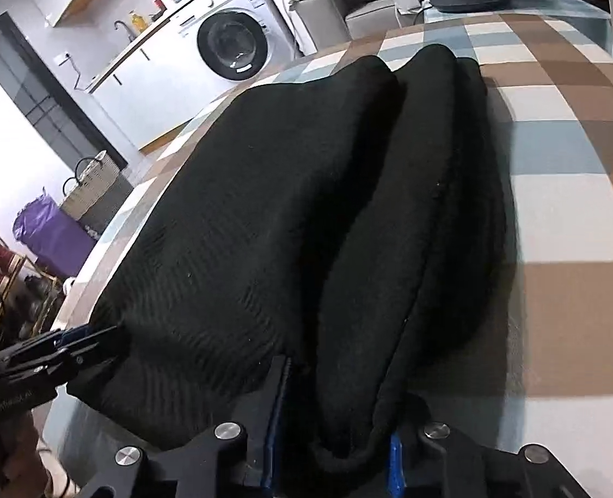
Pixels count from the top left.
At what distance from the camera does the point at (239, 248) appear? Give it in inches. 6.4 inches
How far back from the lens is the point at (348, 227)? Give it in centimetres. 14.2 centimetres
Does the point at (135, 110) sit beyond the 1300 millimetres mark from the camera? yes
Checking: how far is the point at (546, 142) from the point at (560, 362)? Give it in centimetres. 14.8 centimetres
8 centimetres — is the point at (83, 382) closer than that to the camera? no
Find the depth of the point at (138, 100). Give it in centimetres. 243.0 centimetres
